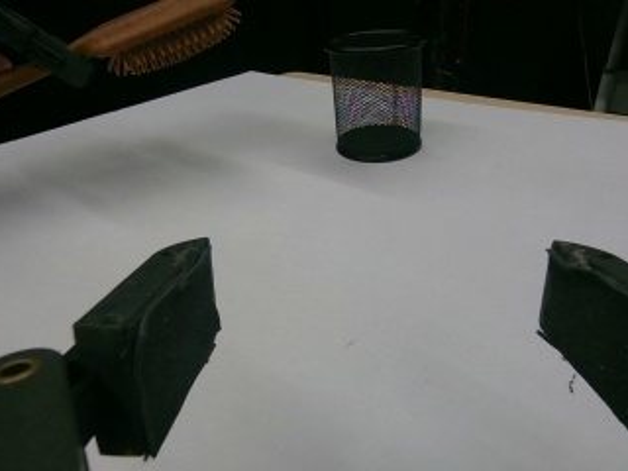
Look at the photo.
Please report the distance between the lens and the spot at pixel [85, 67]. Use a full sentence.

The spot at pixel [85, 67] is at a depth of 35.7 centimeters.

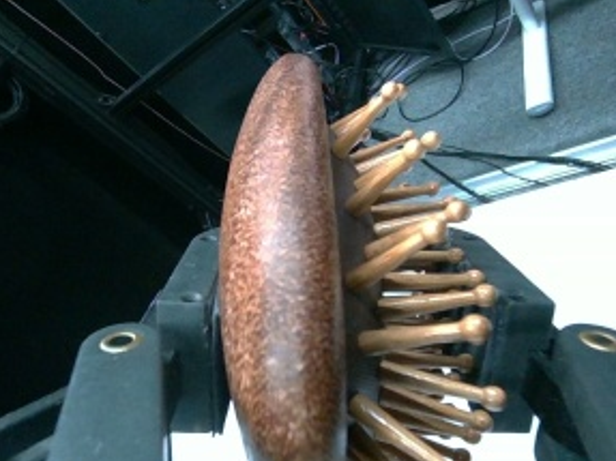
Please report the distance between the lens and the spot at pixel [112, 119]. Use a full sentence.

The spot at pixel [112, 119] is at a depth of 132.6 centimeters.

